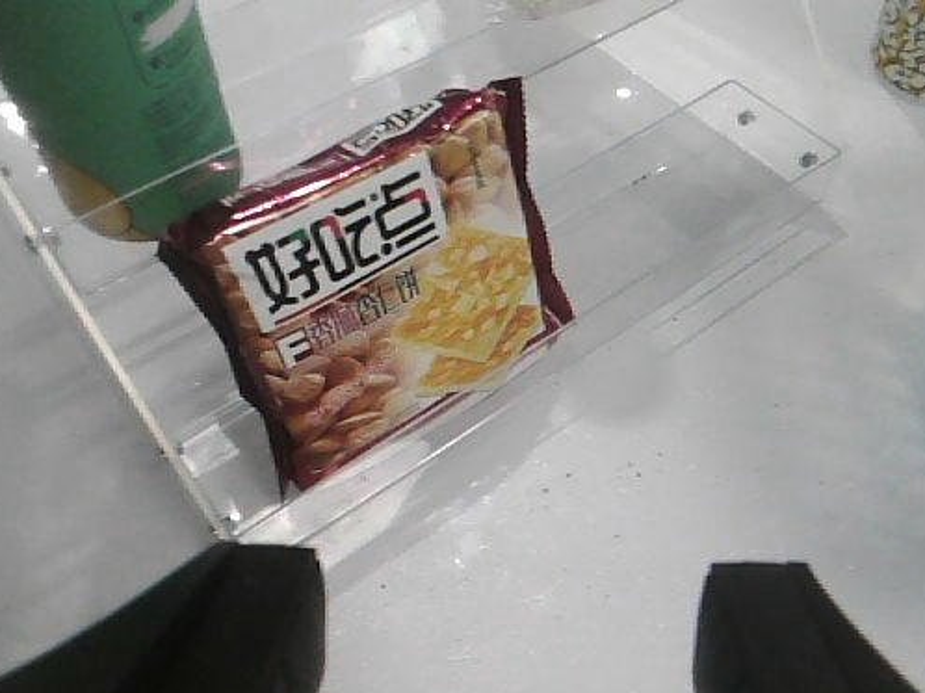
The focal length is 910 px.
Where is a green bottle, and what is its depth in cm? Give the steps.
Position in the image: (104, 103)
Opposite edges: (30, 135), (207, 43)
Apparent span = √((207 - 30)² + (135 - 43)²) = 199 px
Real span ≈ 6.5 cm
Depth = focal length × real span / apparent span = 910 × 6.5 / 199 = 29.7 cm
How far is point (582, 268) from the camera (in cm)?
46.1
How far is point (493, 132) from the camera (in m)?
0.34
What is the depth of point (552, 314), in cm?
41.5
